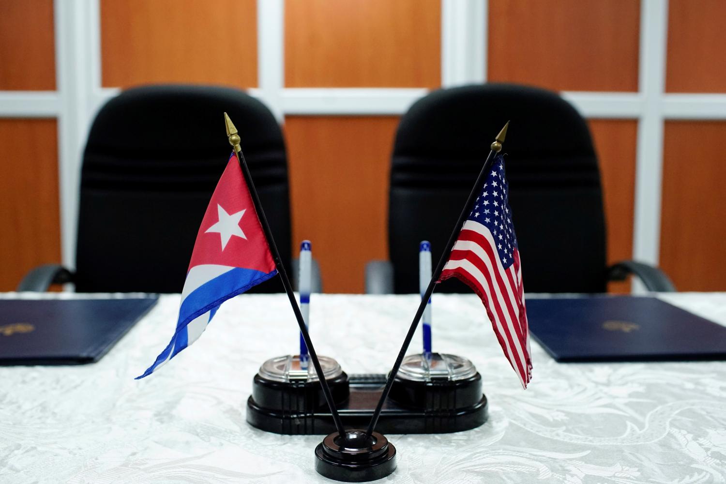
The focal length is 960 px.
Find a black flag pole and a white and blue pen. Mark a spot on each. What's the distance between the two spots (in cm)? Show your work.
Black flag pole: pixel (281, 271), depth ~ 89.4 cm
White and blue pen: pixel (304, 295), depth ~ 101.7 cm
Gap across the image ~ 3.2 cm
Depth gap = 101.7 - 89.4 = 12.3 cm
Distance = sqrt(gap across the image**2 + depth gap**2) = sqrt(3.2**2 + 12.3**2) = 12.7 cm
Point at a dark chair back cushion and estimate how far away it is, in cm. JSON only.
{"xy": [531, 175], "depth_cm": 214.5}
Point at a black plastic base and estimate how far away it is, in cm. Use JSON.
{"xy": [362, 401], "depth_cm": 101.0}
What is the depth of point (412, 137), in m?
2.12
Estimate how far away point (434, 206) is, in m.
2.11
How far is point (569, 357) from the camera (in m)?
1.21
